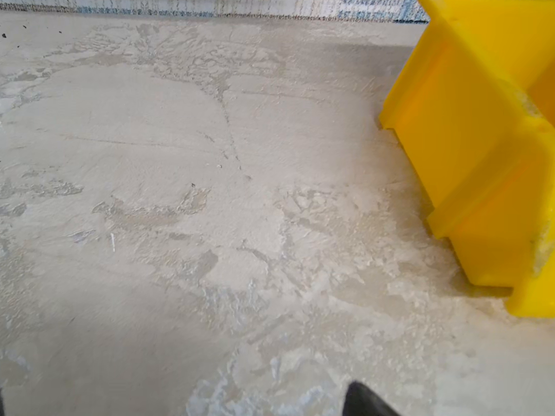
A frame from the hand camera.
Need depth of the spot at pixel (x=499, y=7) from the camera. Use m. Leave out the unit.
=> 0.265
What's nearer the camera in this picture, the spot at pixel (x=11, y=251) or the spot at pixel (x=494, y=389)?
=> spot at pixel (x=11, y=251)
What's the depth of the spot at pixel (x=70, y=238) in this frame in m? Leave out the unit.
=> 0.178
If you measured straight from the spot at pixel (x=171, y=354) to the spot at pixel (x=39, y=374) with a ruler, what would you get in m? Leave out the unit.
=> 0.062
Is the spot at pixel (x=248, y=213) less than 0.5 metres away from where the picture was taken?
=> Yep
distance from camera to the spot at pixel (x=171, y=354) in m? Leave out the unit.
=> 0.161
